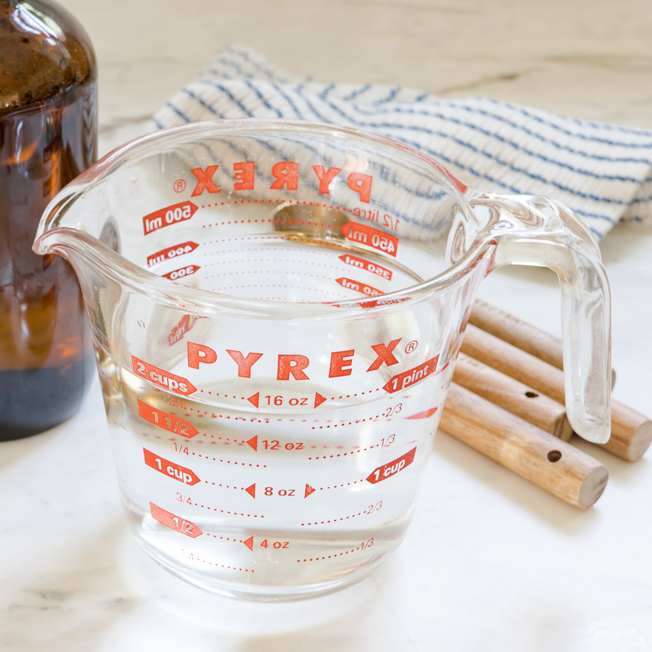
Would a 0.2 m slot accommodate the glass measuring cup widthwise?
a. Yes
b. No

a

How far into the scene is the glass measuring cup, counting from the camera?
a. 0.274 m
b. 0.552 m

b

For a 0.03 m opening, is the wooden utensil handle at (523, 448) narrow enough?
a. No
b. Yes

b

